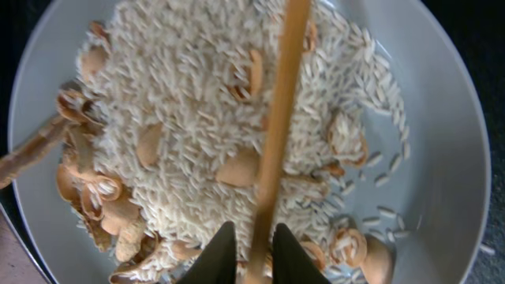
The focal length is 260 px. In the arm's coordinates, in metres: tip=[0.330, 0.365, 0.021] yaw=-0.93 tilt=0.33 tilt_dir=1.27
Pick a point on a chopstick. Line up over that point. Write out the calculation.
Chopstick: at (295, 15)
Where the gripper would land: (253, 224)
Error right in the image ≈ 0.013 m
Error up in the image ≈ 0.080 m
Image right, in the arm's axes = (cos(yaw), sin(yaw)) = (cos(-0.93), sin(-0.93)) = (0.598, -0.802)
Image up, in the arm's axes = (-sin(yaw), cos(yaw)) = (0.802, 0.598)
Move = error right × image right + error up × image up = 0.013 × (0.598, -0.802) + 0.080 × (0.802, 0.598) = (0.072, 0.037) m
Target = tip + move = (0.330, 0.365) + (0.072, 0.037) = (0.402, 0.402) m
Length of the move = √(0.072² + 0.037²) = 0.081 m
Lined up to begin with (within 0.02 m)? 0.081 ≥ 0.02, so no
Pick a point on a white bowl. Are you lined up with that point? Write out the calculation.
White bowl: at (437, 190)
Where the gripper would land: (253, 224)
Error right in the image ≈ 0.067 m
Error up in the image ≈ 0.018 m
Image right, in the arm's axes = (cos(yaw), sin(yaw)) = (cos(-0.93), sin(-0.93)) = (0.598, -0.802)
Image up, in the arm's axes = (-sin(yaw), cos(yaw)) = (0.802, 0.598)
Move = error right × image right + error up × image up = 0.067 × (0.598, -0.802) + 0.018 × (0.802, 0.598) = (0.055, -0.043) m
Target = tip + move = (0.330, 0.365) + (0.055, -0.043) = (0.385, 0.322) m
Length of the move = √(0.055² + (-0.043)²) = 0.070 m
Lined up (within 0.02 m)? 0.070 ≥ 0.02, so no
